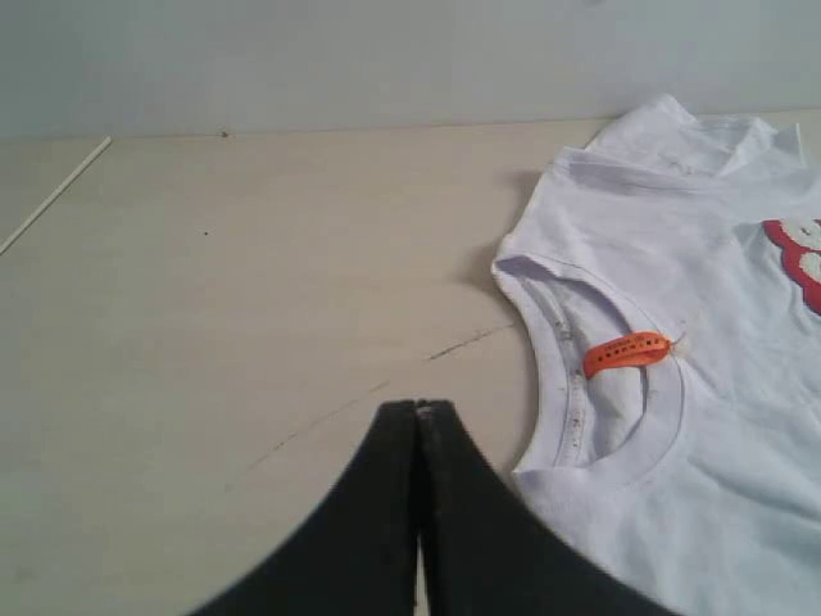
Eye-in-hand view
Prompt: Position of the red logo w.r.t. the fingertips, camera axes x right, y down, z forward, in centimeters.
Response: (27.4, -6.2, 33.2)

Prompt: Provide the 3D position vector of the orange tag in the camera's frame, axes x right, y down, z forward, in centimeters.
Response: (13.0, 4.0, 36.1)

